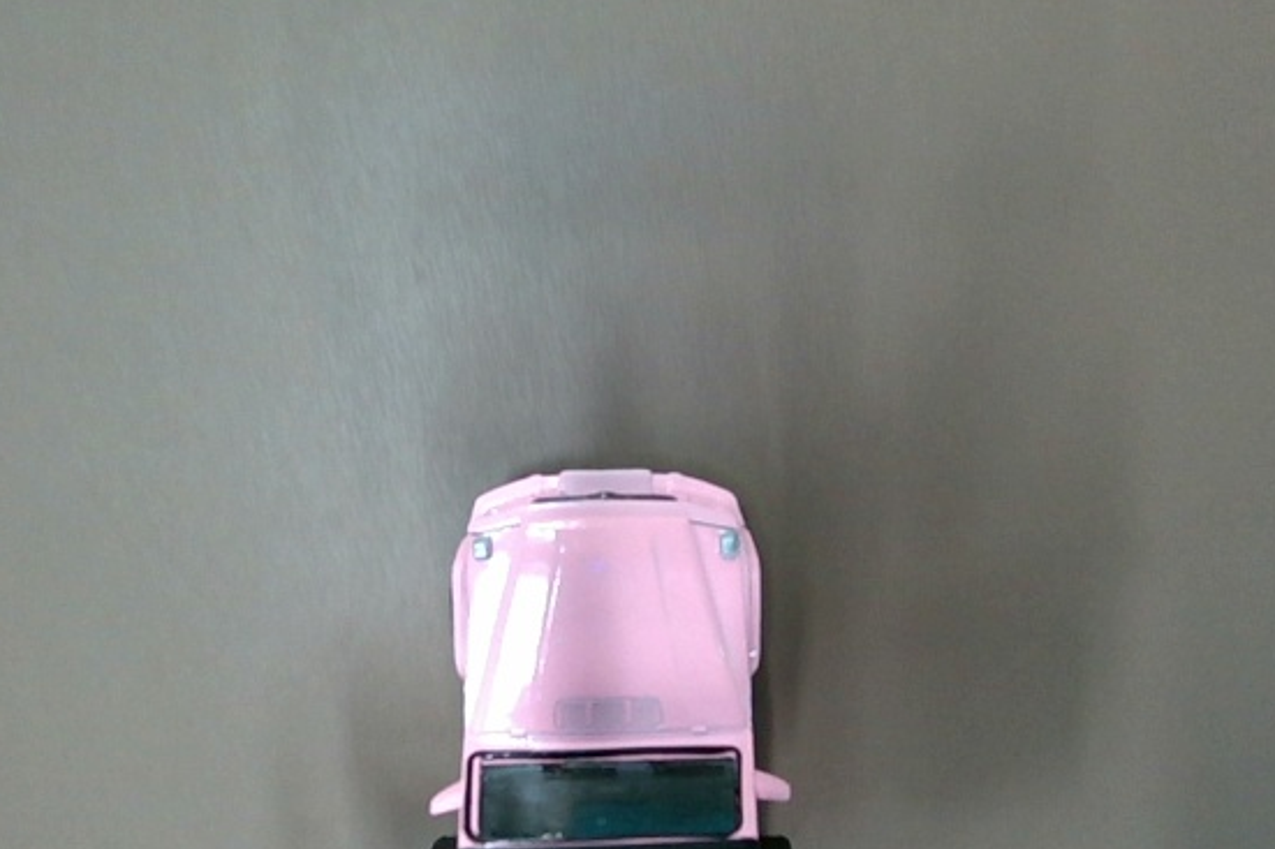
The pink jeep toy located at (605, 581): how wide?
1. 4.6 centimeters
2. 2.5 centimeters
1
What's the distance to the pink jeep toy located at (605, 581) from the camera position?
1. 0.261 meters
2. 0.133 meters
2
